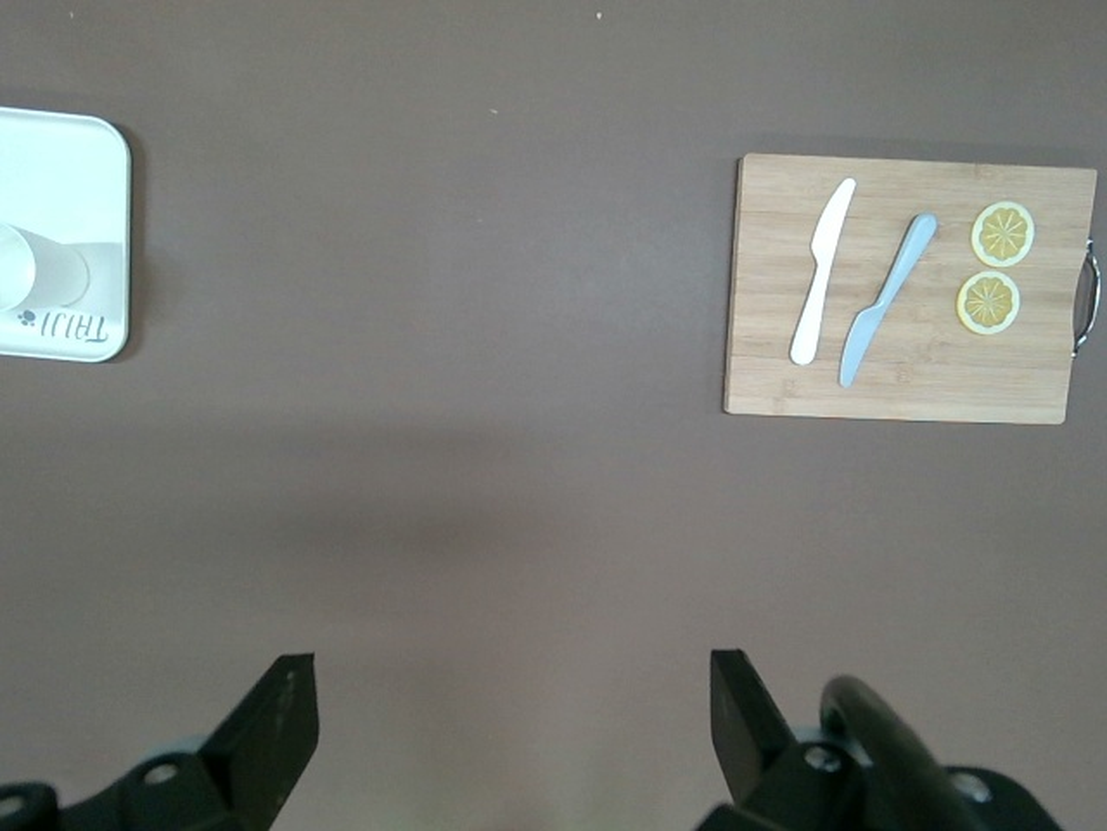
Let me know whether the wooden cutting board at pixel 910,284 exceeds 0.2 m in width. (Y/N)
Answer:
Y
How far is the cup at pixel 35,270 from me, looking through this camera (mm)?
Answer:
544 mm
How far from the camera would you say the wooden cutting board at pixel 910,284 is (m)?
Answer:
0.627 m
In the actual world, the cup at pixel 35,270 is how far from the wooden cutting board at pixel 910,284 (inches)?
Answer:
30.1 in
